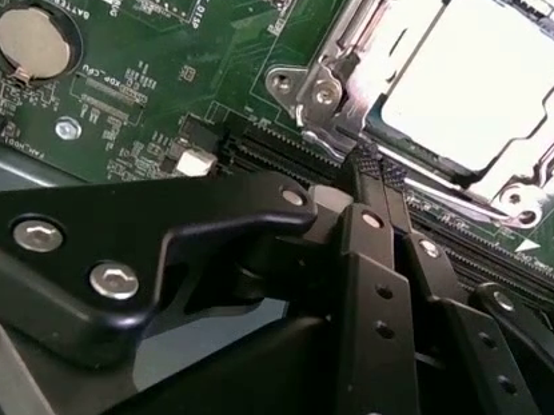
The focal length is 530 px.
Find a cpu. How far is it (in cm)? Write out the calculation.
Position in the image: (475, 68)
Edge pixels: (433, 153), (524, 16)
Apparent span = sqrt((524 - 433)^2 + (153 - 16)^2) = 164 px
Actual span ≈ 4.4 cm
Distance = focal length * actual span / apparent span = 530 * 4.4 / 164 = 14.2 cm
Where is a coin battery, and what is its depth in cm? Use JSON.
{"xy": [36, 36], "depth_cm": 14.5}
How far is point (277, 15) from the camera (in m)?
0.147
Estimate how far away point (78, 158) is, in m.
0.172
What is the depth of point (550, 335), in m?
0.113
